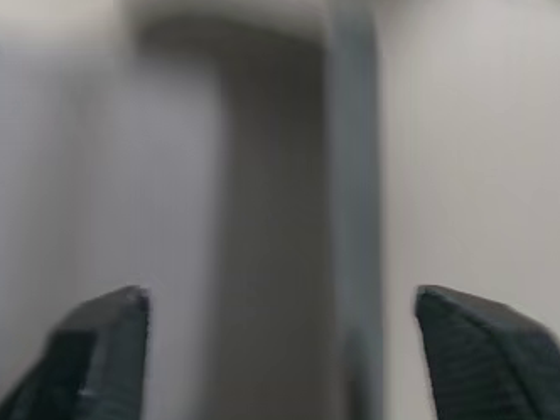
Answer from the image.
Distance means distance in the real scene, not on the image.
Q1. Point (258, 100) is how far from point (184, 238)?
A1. around 0.040 metres

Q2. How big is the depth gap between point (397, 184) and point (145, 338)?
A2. around 0.054 metres

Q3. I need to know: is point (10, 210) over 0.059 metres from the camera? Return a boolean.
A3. true

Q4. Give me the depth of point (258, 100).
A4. around 0.160 metres

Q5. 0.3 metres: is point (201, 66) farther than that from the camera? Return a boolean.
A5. false

